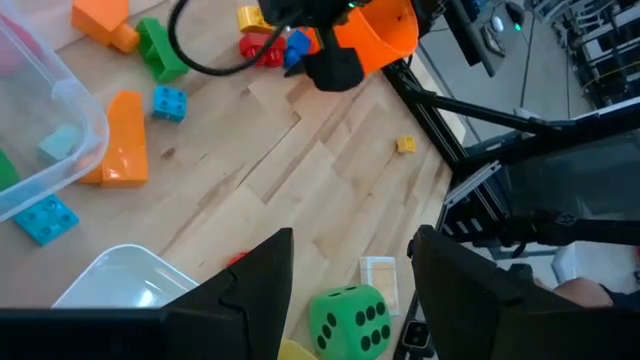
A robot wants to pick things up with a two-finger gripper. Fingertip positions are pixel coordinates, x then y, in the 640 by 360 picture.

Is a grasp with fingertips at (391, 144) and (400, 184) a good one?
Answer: No

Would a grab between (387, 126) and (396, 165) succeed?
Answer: No

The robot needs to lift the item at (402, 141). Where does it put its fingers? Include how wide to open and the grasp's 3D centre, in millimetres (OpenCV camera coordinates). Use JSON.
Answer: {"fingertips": [[397, 132], [408, 159]], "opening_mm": 59, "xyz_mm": [165, -76, 667]}

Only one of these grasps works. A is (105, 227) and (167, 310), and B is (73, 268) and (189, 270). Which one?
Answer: B

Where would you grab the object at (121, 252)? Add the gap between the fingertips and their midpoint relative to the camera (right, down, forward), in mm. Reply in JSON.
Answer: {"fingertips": [[136, 282], [152, 242]], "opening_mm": 35, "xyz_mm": [-158, 70, 286]}

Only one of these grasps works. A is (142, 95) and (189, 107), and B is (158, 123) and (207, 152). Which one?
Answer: A

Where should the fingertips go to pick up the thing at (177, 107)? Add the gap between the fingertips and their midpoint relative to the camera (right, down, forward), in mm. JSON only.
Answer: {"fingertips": [[143, 86], [192, 120]], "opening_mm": 62, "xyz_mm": [-179, -92, 376]}

